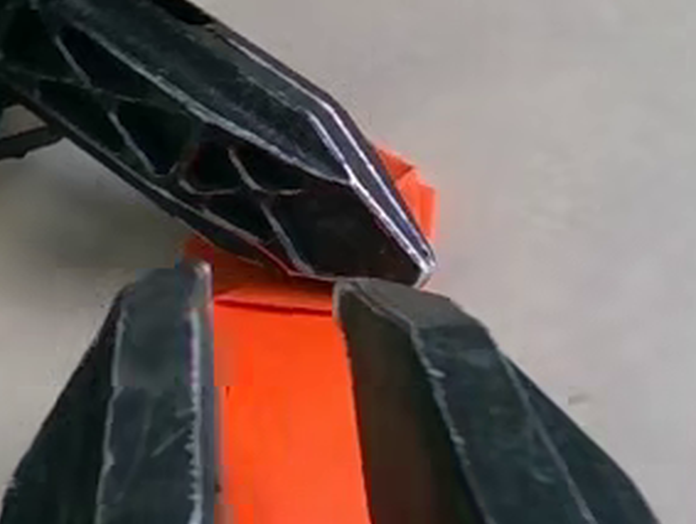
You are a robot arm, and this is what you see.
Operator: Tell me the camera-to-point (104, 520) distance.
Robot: Around 6.1 cm
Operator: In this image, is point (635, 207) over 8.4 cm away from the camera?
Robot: Yep
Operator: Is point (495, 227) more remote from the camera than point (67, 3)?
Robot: Yep
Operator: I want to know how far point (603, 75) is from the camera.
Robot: Around 18.7 cm
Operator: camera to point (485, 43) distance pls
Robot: Around 19.6 cm
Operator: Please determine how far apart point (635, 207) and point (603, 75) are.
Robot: Around 3.5 cm
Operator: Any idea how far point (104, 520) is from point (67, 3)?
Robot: Around 9.7 cm
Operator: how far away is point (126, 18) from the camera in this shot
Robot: Around 14.0 cm
